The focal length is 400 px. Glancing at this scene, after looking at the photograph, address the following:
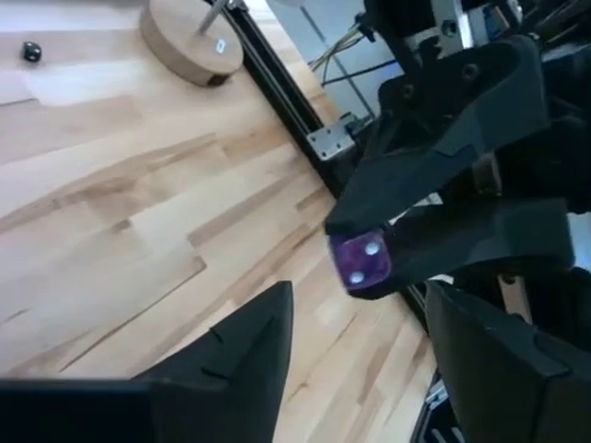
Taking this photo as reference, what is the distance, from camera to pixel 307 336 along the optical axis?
507mm

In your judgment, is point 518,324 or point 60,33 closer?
point 518,324

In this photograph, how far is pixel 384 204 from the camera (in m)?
0.104

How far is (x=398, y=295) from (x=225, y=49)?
47.8 centimetres

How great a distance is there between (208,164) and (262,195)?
0.283 ft

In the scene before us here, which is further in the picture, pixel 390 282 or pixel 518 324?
pixel 390 282

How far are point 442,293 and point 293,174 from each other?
54.5 centimetres

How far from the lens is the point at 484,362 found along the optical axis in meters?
0.073

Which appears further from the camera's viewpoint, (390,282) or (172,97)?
(172,97)

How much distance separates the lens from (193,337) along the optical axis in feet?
1.348

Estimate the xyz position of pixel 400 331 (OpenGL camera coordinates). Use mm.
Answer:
(173, -180, -640)

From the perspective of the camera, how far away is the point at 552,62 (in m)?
0.134

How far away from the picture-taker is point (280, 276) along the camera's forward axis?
0.522 meters

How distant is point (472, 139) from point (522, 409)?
0.081 meters

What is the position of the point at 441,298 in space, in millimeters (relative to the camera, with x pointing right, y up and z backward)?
(35, -18, -93)

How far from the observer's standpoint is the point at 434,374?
2.132 ft

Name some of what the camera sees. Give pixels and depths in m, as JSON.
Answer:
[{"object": "small purple die", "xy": [360, 261], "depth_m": 0.100}]

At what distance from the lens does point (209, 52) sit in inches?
22.32
